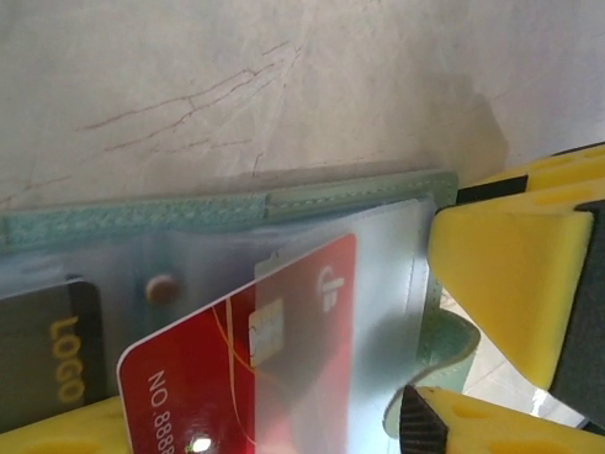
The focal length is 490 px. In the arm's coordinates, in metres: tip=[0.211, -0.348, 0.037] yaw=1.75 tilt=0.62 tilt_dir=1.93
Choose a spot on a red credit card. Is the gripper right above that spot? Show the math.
Red credit card: at (271, 400)
Going straight down, the gripper lands at: (276, 396)
Error right in the picture ~ -0.001 m
Error up in the picture ~ -0.001 m
Picture right, in the arm's axes = (cos(yaw), sin(yaw)) = (cos(1.75), sin(1.75)) = (-0.178, 0.984)
Picture up, in the arm's axes = (-sin(yaw), cos(yaw)) = (-0.984, -0.178)
Move = error right * picture right + error up * picture up = -0.001 * (-0.178, 0.984) + (-0.001) * (-0.984, -0.178) = (0.001, -0.001) m
Target = tip + move = (0.211, -0.348) + (0.001, -0.001) = (0.212, -0.349) m
Distance to move = sqrt(0.001**2 + (-0.001)**2) = 0.001 m
Lined up (within 0.02 m)? 0.001 < 0.02, so yes
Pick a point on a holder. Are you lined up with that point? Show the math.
Holder: at (148, 226)
Going straight down, the gripper lands at: (276, 396)
Error right in the picture ~ -0.018 m
Error up in the picture ~ 0.036 m
Picture right, in the arm's axes = (cos(yaw), sin(yaw)) = (cos(1.75), sin(1.75)) = (-0.178, 0.984)
Picture up, in the arm's axes = (-sin(yaw), cos(yaw)) = (-0.984, -0.178)
Move = error right * picture right + error up * picture up = -0.018 * (-0.178, 0.984) + 0.036 * (-0.984, -0.178) = (-0.032, -0.024) m
Target = tip + move = (0.211, -0.348) + (-0.032, -0.024) = (0.179, -0.372) m
Distance to move = sqrt((-0.032)**2 + (-0.024)**2) = 0.040 m
Lined up (within 0.02 m)? 0.040 >= 0.02, so no
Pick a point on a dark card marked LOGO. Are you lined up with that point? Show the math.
Dark card marked LOGO: at (12, 364)
Going straight down, the gripper lands at: (276, 396)
Error right in the picture ~ -0.042 m
Error up in the picture ~ 0.019 m
Picture right, in the arm's axes = (cos(yaw), sin(yaw)) = (cos(1.75), sin(1.75)) = (-0.178, 0.984)
Picture up, in the arm's axes = (-sin(yaw), cos(yaw)) = (-0.984, -0.178)
Move = error right * picture right + error up * picture up = -0.042 * (-0.178, 0.984) + 0.019 * (-0.984, -0.178) = (-0.011, -0.045) m
Target = tip + move = (0.211, -0.348) + (-0.011, -0.045) = (0.200, -0.393) m
Distance to move = sqrt((-0.011)**2 + (-0.045)**2) = 0.046 m
Lined up (within 0.02 m)? 0.046 >= 0.02, so no
